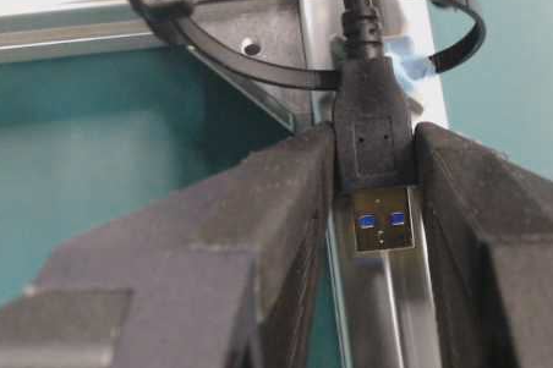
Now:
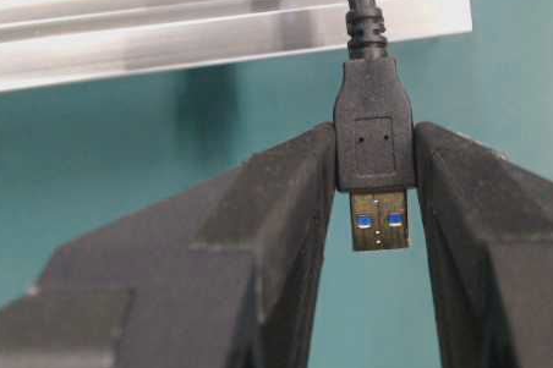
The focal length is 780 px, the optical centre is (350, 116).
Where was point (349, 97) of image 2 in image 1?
moved
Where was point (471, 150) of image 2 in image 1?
on the gripper
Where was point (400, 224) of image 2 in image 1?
moved
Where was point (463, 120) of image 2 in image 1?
out of view
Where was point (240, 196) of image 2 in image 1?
on the gripper
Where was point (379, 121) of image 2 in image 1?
moved
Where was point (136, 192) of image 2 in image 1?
out of view
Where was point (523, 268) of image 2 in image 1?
on the gripper
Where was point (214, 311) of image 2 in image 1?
on the gripper
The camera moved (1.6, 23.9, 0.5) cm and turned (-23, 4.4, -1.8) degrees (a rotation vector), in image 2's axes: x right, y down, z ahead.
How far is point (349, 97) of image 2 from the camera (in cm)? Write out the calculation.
In image 1: it moved, so can't triangulate
Depth ≈ 14.2 cm
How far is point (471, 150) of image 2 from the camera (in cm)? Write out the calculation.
In image 1: it moves with the camera, so can't triangulate
Depth ≈ 11.9 cm
